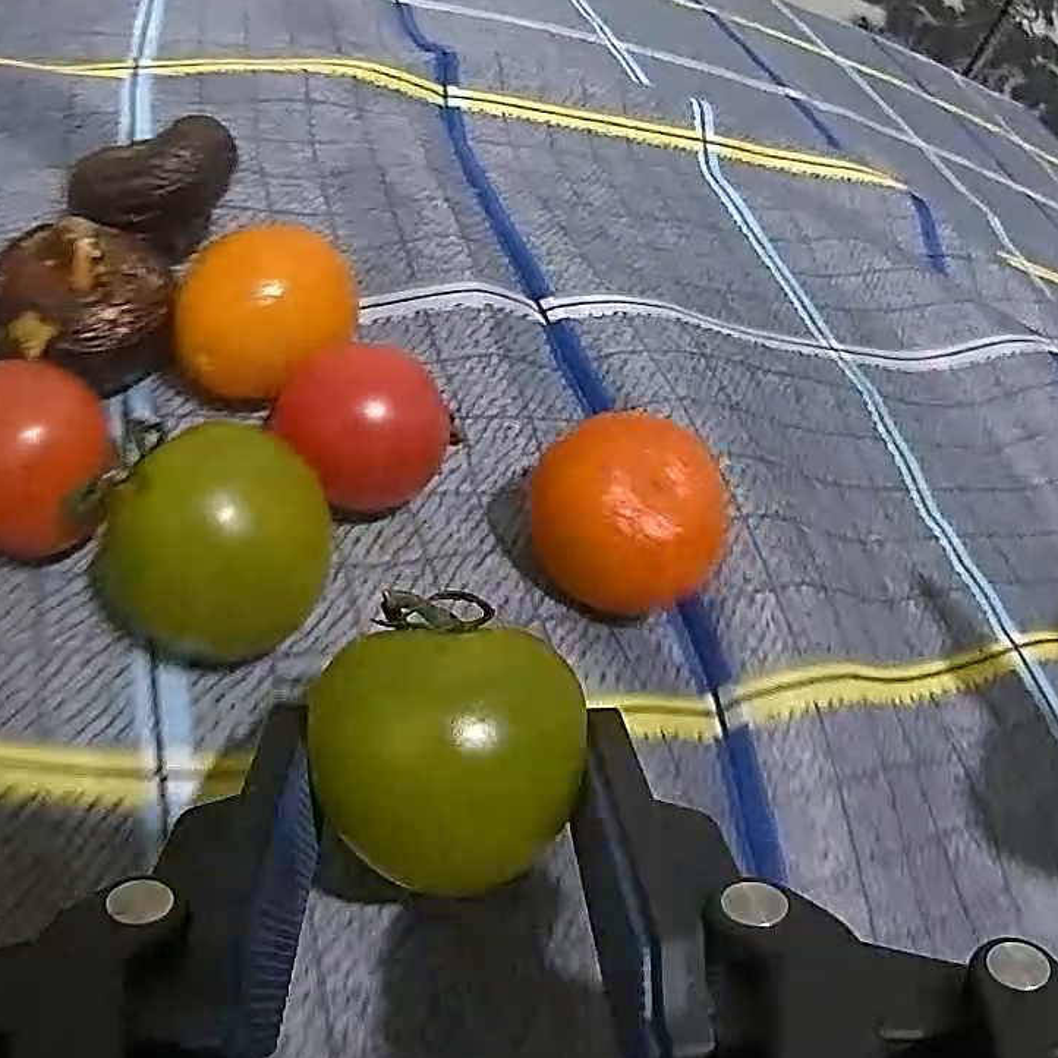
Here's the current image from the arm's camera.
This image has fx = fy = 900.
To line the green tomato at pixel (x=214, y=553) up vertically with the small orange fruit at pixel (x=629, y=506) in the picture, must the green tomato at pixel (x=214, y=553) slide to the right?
Yes

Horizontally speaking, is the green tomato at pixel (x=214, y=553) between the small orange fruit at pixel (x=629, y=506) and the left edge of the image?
Yes

